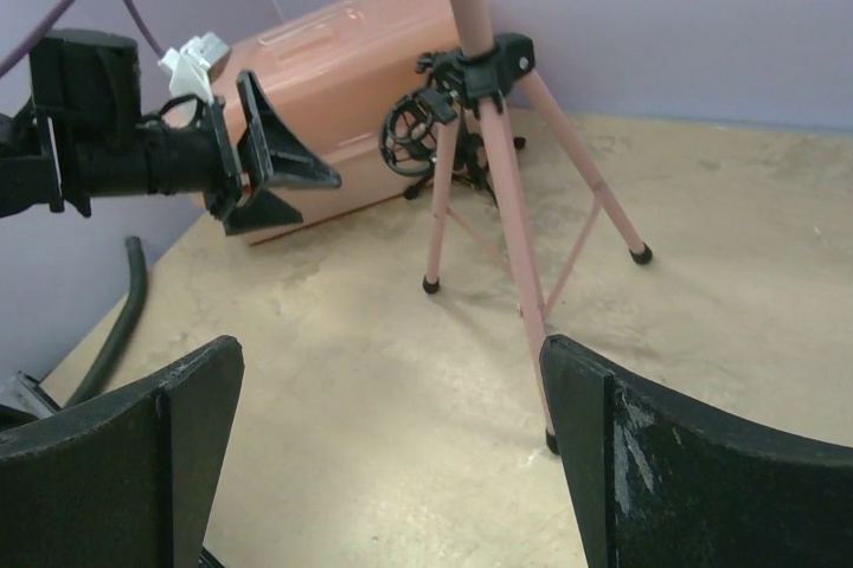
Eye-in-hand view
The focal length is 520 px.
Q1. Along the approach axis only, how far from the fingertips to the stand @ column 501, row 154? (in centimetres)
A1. 18.2

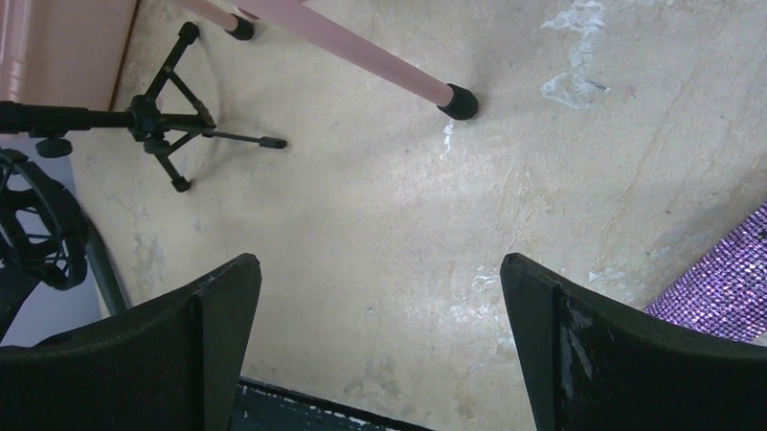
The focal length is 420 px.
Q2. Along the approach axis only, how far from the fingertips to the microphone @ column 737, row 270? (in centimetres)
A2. 1.4

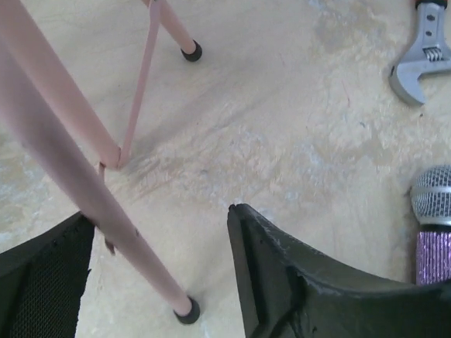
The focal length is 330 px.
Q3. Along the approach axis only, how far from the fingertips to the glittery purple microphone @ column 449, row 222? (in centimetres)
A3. 5.1

